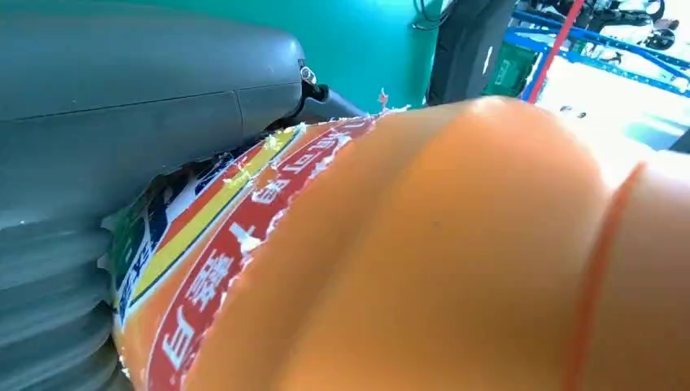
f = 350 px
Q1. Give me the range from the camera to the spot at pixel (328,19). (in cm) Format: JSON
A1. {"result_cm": 43.2}

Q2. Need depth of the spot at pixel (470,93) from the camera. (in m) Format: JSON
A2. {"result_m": 0.865}

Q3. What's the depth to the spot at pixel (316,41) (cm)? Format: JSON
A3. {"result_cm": 42.9}

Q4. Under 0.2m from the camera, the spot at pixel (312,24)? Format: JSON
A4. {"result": false}

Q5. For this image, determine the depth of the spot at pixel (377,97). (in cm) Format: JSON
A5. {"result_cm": 66.1}

